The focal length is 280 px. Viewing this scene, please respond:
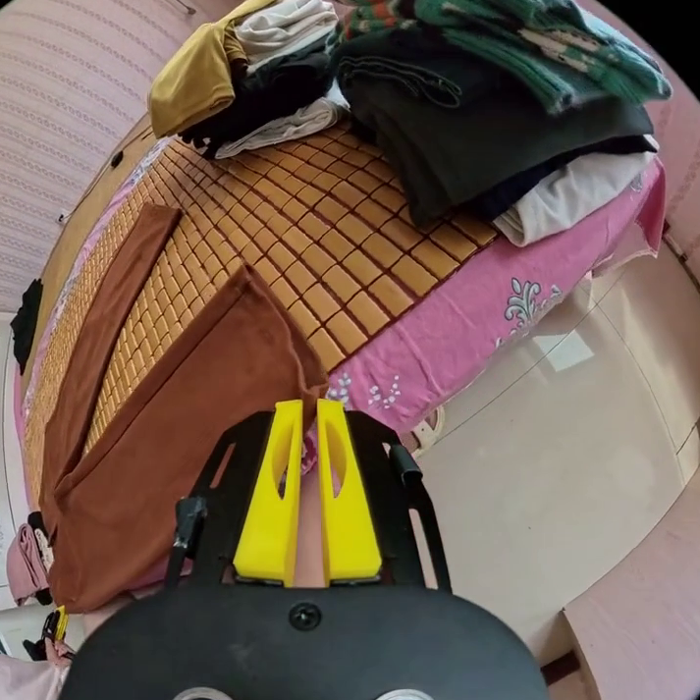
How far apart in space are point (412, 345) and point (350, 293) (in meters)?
0.069

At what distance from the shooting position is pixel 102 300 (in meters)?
0.429

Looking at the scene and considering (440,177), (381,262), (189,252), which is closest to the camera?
(440,177)

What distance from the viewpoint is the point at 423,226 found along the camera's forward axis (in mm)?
226

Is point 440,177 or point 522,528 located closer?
point 440,177

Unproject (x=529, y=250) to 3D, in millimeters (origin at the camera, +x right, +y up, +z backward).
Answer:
(154, 88, -207)

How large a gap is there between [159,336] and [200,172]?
31.9cm

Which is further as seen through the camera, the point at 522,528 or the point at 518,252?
the point at 522,528

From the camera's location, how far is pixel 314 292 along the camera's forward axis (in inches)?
9.99

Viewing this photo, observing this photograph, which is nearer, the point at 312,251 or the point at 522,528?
the point at 312,251

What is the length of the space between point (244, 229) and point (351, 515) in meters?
0.341

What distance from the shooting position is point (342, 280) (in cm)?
24.7

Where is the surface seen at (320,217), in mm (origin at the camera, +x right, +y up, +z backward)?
(-27, 138, -273)

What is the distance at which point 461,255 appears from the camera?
8.48 inches

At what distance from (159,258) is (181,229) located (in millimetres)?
61

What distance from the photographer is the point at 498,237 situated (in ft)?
0.692

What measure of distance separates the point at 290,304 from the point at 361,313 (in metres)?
0.073

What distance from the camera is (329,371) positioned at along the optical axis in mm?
229

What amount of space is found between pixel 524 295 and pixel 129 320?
0.537 m

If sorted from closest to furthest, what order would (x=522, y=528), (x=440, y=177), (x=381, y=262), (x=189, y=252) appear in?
(x=440, y=177) < (x=381, y=262) < (x=189, y=252) < (x=522, y=528)

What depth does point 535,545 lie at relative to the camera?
0.539m

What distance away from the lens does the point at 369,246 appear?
24.6 cm

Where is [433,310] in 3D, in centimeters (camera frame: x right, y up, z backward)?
(6.7, 3.2, -21.8)
